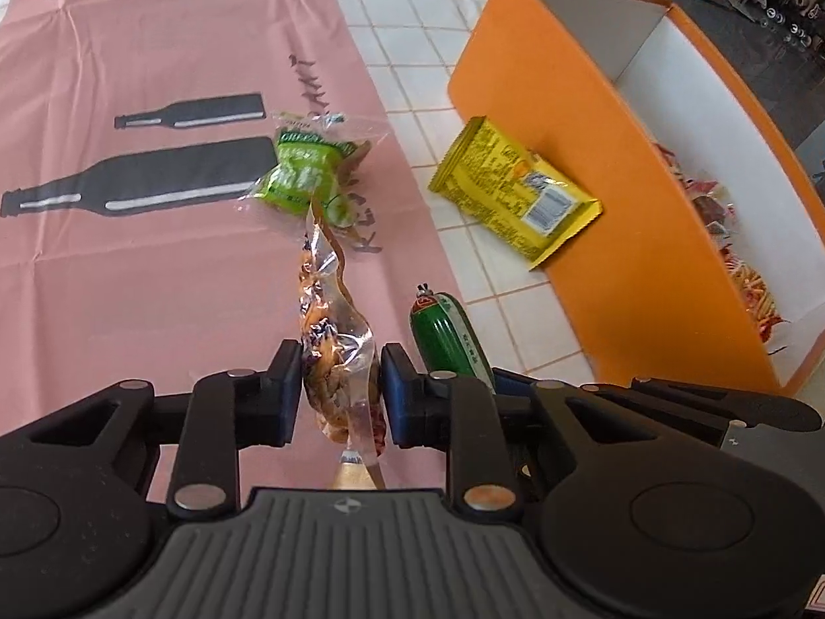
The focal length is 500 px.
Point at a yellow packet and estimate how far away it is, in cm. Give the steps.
Location: (497, 181)
Edge pixels: (450, 147), (569, 238)
Size in the image = sqrt((569 - 450)^2 + (238 - 147)^2) = 150 px
Physical size: about 8.6 cm
Depth = focal length * physical size / size in the image = 500 * 8.6 / 150 = 28.7 cm
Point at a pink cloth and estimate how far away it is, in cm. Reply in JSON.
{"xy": [64, 303], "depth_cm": 22.1}
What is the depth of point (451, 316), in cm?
18.4
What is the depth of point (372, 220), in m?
0.282
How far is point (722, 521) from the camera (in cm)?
4.4
